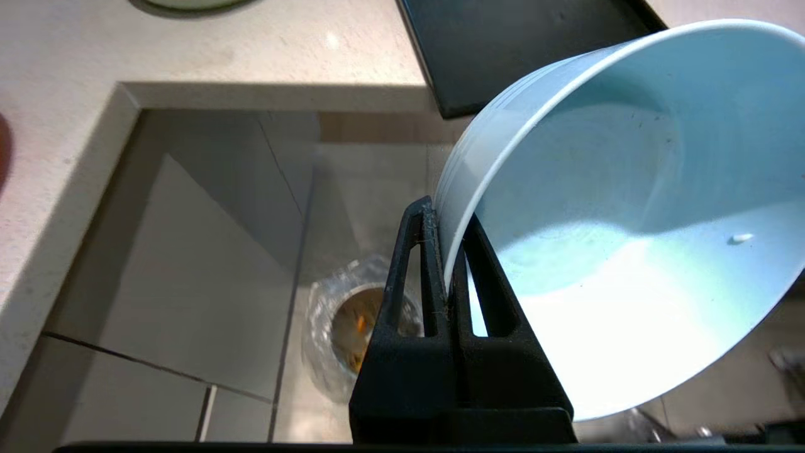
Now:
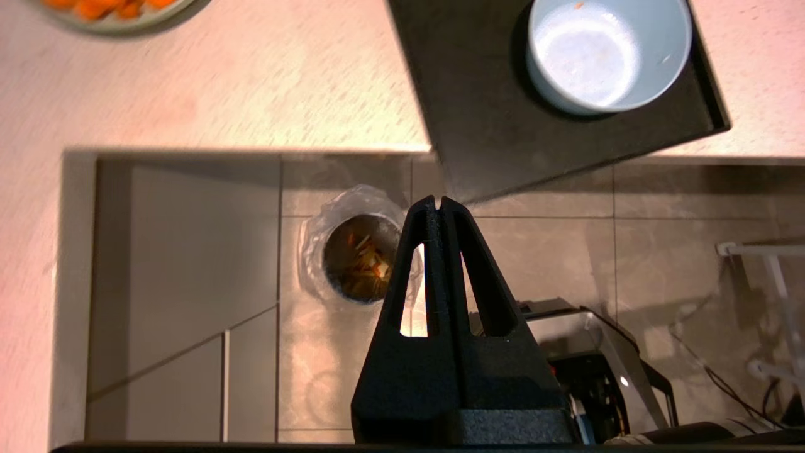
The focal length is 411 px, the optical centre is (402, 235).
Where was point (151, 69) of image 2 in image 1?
[205, 35]
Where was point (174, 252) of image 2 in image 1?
[182, 251]
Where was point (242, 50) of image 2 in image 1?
[279, 25]
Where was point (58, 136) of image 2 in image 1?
[120, 73]
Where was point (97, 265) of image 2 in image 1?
[110, 202]
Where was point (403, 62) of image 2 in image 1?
[407, 31]
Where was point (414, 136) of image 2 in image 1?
[413, 75]
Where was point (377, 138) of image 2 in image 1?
[383, 76]
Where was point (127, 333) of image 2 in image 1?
[115, 291]
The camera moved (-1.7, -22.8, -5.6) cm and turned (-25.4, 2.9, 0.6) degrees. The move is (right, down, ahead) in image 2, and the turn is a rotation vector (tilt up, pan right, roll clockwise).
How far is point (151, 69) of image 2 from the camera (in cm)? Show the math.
Same point in image 1: (205, 35)
Lens distortion: small
Without the rotation = (205, 35) rotated by (25.4, -2.9, -0.6) degrees = (78, -291)
Shift in y = -291 − 69 = -360 px
Pixels from centre = -291 − 235 = -526 px
Depth = (focal length × move down − pixels from centre × move ahead) / shift = (411 × (-22.8) − (-526) × (-5.6)) / (-360) = (-9370.8 − 2945.6) / (-360) = -12316.4 / (-360) = 34.2 cm
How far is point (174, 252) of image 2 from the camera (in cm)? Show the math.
Same point in image 1: (182, 251)
Lens distortion: small
Without the rotation = (182, 251) rotated by (25.4, -2.9, -0.6) degrees = (133, 59)
Shift in y = 59 − 252 = -193 px
Pixels from centre = 59 − 235 = -176 px
Depth = (focal length × move down − pixels from centre × move ahead) / shift = (411 × (-22.8) − (-176) × (-5.6)) / (-193) = (-9370.8 − 985.6) / (-193) = -10356.4 / (-193) = 53.7 cm
